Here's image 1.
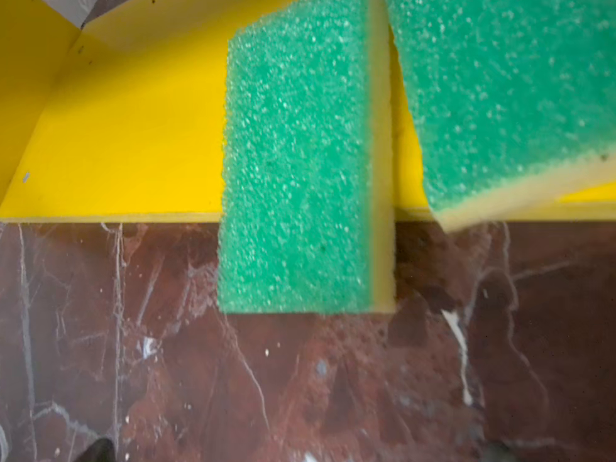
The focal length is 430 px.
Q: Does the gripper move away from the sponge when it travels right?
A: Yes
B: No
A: B
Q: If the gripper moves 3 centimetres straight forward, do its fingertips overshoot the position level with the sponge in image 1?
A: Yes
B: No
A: B
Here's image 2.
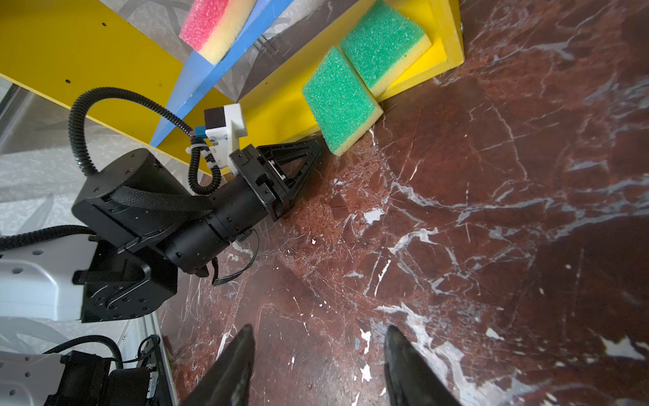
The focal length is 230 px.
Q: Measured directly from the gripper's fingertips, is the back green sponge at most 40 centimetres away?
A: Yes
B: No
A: A
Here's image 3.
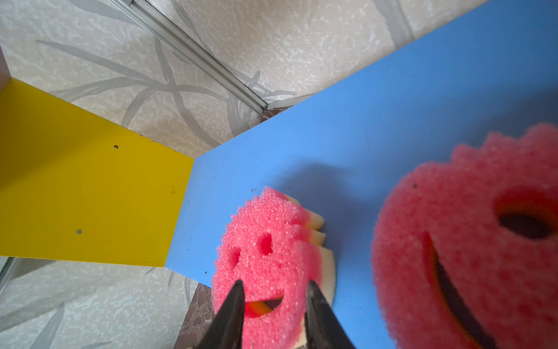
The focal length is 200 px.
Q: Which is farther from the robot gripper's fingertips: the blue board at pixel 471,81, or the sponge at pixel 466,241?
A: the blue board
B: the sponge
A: A
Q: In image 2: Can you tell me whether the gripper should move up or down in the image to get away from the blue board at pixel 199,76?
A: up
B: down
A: B
